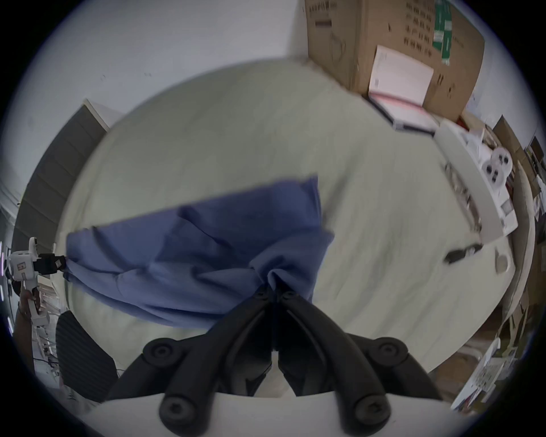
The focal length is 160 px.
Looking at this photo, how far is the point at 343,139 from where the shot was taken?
0.228 meters

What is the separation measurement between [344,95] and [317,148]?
25.3cm

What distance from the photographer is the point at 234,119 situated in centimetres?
28.4

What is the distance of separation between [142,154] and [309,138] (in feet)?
1.261

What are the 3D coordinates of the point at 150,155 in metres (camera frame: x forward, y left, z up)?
(0.280, 0.278, 0.144)

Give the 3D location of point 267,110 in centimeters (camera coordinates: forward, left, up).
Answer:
(28.5, 1.1, 22.2)

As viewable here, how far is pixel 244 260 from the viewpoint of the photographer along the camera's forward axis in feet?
0.533

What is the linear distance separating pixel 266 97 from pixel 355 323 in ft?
1.484

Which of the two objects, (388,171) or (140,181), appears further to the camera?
(140,181)

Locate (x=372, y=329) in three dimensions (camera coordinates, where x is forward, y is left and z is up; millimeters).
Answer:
(119, -103, -114)

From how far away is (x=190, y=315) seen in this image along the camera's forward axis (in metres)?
0.138

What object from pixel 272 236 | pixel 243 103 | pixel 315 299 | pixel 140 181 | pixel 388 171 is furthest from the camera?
pixel 243 103

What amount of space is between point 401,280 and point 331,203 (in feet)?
0.408

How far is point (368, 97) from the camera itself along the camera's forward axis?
0.295m

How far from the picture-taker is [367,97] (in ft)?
0.967

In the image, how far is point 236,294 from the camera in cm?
14.0

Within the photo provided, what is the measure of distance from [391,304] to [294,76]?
0.605m

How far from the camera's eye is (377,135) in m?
0.229

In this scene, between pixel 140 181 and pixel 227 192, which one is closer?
pixel 227 192

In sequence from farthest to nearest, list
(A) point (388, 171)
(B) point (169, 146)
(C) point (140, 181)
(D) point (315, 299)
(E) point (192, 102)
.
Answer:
1. (E) point (192, 102)
2. (B) point (169, 146)
3. (C) point (140, 181)
4. (A) point (388, 171)
5. (D) point (315, 299)

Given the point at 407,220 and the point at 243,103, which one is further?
the point at 243,103

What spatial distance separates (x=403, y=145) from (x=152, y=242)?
44.7 cm

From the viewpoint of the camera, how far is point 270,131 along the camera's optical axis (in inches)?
9.89
